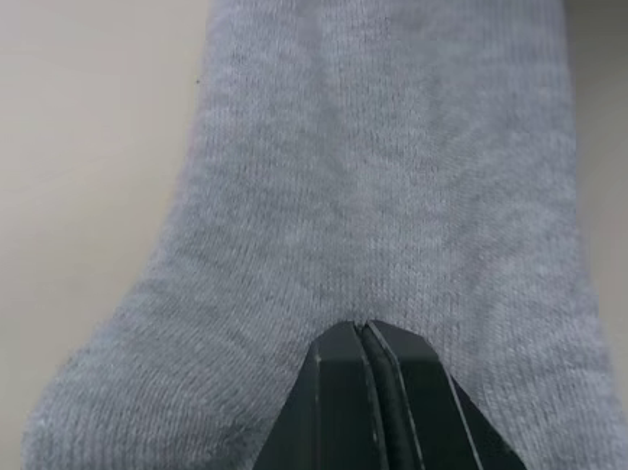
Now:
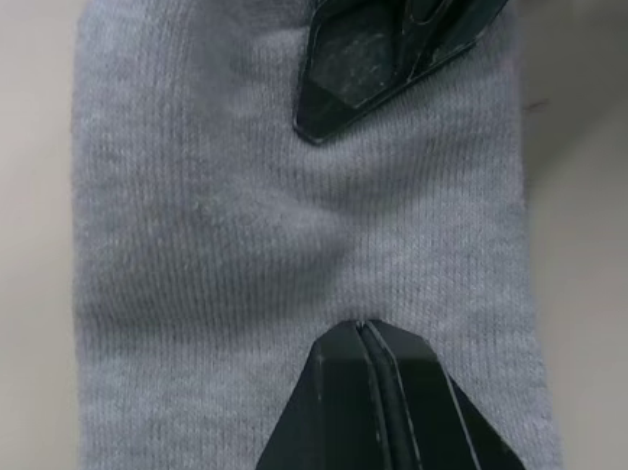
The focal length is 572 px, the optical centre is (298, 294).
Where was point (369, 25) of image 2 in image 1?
out of view
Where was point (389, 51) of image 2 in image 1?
out of view
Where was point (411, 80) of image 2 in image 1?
out of view
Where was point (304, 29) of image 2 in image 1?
out of view
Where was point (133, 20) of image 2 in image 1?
out of view
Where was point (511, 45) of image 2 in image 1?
out of view
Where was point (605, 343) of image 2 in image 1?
out of view
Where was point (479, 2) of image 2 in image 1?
out of view
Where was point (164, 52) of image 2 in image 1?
out of view
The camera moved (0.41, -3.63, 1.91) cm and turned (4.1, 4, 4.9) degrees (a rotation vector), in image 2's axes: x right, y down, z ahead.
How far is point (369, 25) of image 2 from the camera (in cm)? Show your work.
Match in image 1: out of view, so can't triangulate
Depth by eye: about 9.7 cm
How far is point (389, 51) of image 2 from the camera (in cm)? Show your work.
Match in image 1: out of view, so can't triangulate
Depth by eye: about 9.8 cm
